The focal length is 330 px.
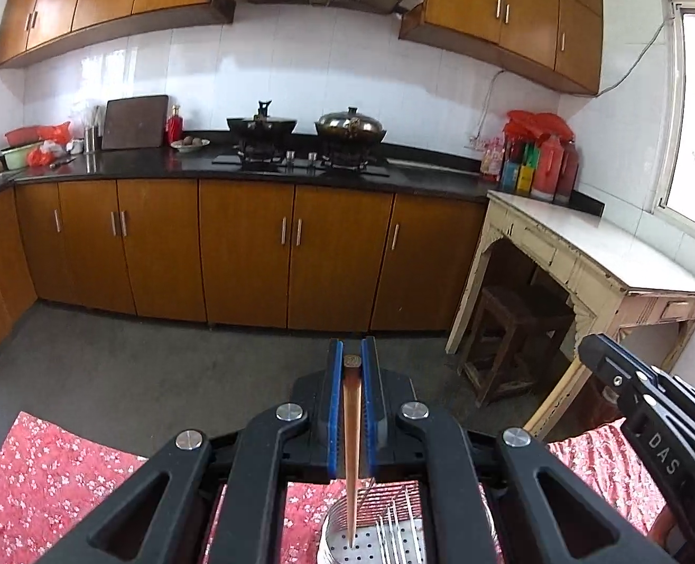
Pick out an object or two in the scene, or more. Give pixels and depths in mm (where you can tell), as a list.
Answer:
- cream side table [592,251]: 697 mm
- stove [259,166]: 1177 mm
- red floral tablecloth [64,478]
- brown chopstick [352,451]
- dark stool [508,335]: 1053 mm
- steel wire utensil basket [376,552]

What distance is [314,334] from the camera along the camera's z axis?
1529mm

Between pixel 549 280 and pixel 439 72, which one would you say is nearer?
pixel 549 280

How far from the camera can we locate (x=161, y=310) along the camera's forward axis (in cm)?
135.7

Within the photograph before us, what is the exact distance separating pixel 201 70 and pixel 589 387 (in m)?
2.414

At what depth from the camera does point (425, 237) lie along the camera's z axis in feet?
4.281

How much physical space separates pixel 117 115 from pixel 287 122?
1.053m

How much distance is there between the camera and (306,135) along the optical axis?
60.14 inches

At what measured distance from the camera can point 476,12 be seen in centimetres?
99.1

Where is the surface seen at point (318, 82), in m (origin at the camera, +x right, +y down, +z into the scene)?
(-0.153, -1.010, 1.433)

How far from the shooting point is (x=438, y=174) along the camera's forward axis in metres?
1.501

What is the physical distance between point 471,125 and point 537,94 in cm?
55.7

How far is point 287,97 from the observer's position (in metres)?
1.452

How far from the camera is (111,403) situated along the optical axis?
93.1cm

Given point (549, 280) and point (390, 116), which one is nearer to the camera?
point (549, 280)

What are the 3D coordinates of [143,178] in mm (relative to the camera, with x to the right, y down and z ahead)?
(-796, -392, 1042)

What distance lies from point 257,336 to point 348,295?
46.5 cm

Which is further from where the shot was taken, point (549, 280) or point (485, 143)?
point (485, 143)
